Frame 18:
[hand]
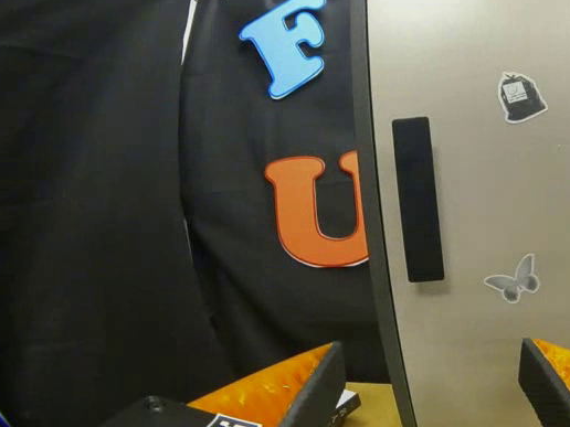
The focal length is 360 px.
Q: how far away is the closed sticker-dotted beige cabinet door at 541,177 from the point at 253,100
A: Approximately 76.0 cm.
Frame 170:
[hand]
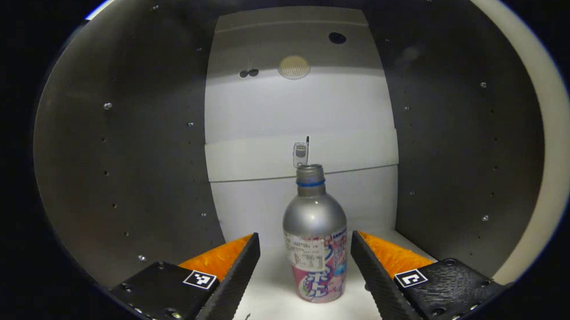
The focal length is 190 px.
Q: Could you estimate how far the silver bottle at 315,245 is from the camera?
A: Approximately 14.0 cm.
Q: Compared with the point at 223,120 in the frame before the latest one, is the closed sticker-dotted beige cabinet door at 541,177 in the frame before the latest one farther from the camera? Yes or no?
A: No.
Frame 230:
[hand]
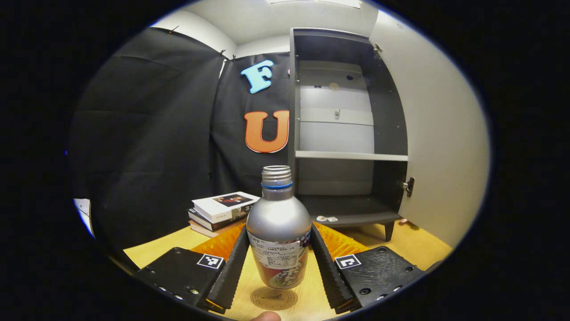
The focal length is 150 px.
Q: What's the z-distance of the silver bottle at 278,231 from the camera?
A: Approximately 9.3 cm.
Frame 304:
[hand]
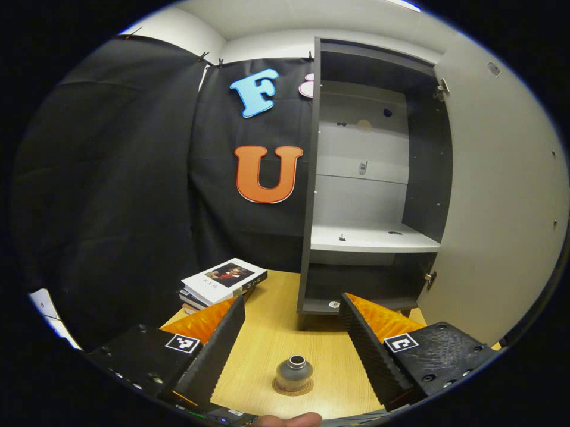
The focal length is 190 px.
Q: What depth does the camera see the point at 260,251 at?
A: Approximately 85.7 cm.
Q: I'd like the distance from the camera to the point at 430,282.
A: Approximately 34.0 cm.
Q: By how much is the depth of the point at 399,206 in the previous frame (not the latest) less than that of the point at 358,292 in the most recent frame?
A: 17.2 cm.
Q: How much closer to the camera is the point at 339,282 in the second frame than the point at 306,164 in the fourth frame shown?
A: 63.6 cm.
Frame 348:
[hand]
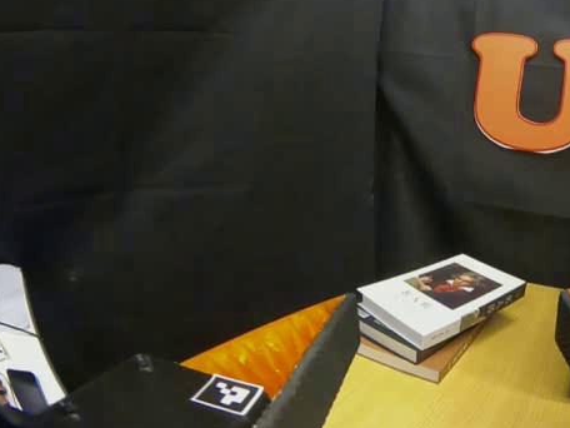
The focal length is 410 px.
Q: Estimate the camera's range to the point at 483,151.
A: Approximately 77.5 cm.
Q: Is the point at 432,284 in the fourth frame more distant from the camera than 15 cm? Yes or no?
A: Yes.
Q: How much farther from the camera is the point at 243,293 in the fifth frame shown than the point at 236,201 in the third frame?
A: 44.6 cm.
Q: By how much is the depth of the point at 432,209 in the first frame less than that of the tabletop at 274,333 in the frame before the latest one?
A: 18.7 cm.
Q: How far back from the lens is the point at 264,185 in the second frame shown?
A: Approximately 29.3 cm.
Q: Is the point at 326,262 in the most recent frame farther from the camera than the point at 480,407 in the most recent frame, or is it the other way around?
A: The point at 326,262 in the most recent frame.
